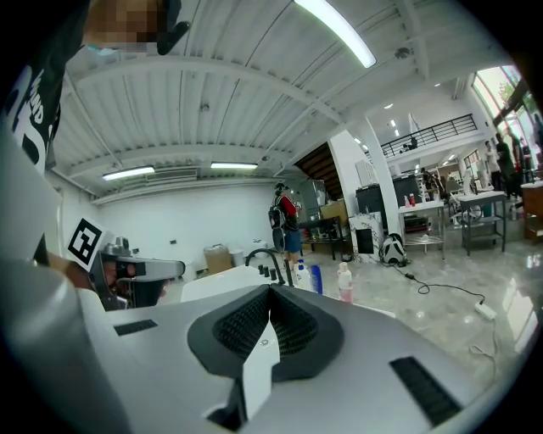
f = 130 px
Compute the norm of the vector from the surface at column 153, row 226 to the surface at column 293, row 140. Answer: 4263 millimeters
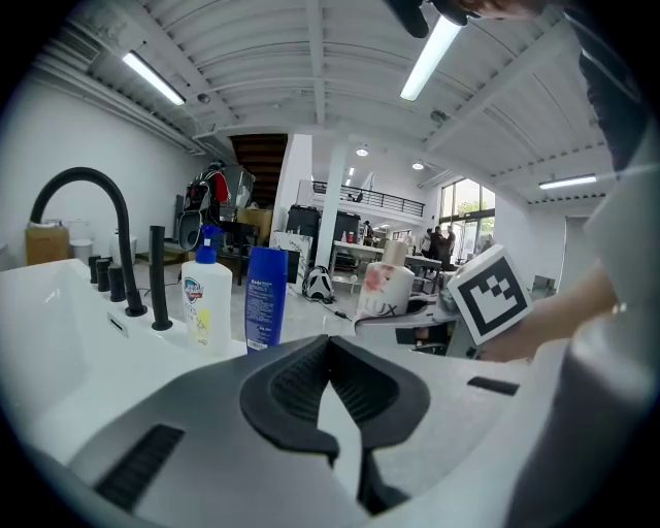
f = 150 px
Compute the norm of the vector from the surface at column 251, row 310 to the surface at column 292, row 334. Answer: 1161 millimeters
